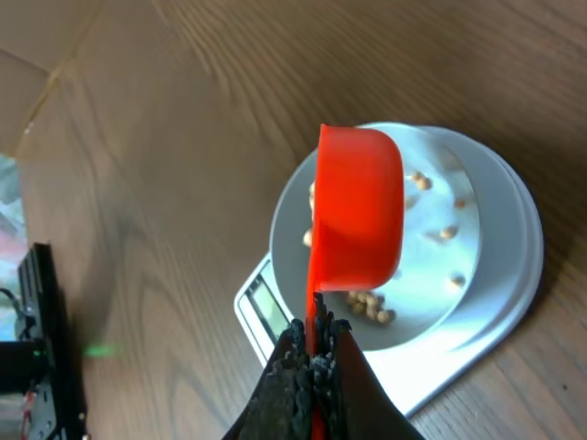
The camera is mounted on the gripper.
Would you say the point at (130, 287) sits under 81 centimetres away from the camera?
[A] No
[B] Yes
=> B
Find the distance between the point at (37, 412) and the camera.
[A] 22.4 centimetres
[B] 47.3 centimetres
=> B
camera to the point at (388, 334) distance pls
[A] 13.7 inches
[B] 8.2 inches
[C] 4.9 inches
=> B
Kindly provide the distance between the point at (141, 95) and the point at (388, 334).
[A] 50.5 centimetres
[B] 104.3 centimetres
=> A
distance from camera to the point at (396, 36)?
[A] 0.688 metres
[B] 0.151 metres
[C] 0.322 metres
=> C
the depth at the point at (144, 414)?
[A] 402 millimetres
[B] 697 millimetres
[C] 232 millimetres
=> A
